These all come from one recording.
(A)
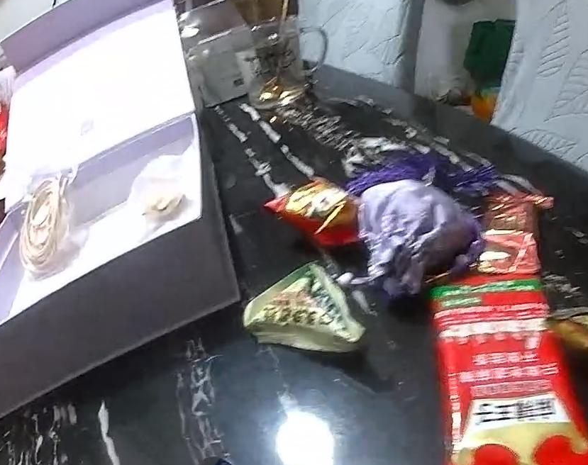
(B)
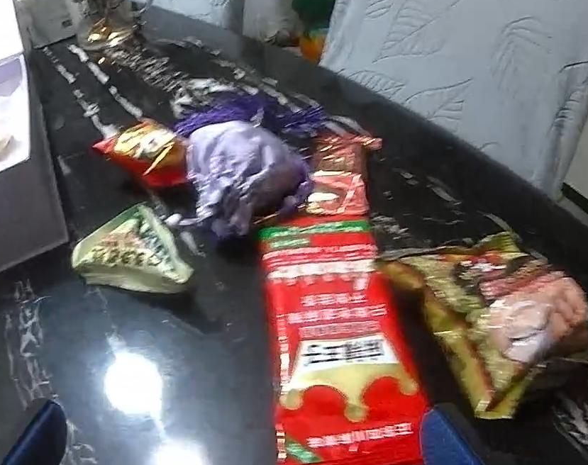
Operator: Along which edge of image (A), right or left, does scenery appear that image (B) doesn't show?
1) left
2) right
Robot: 1
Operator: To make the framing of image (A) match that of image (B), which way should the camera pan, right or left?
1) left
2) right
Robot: 2
